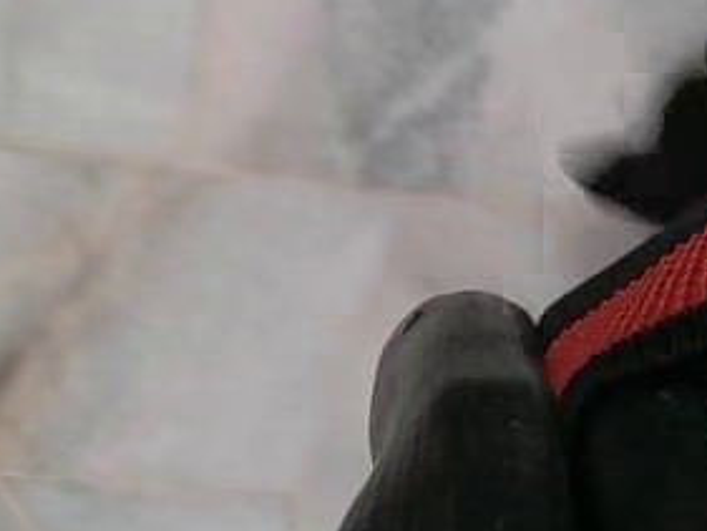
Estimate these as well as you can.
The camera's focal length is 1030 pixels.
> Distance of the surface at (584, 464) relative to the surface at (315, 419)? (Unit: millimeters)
About 656 mm.
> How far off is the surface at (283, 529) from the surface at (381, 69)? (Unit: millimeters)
About 337 mm.
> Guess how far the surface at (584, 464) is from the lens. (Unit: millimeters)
About 66 mm.
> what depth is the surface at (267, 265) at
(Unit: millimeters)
About 736 mm.
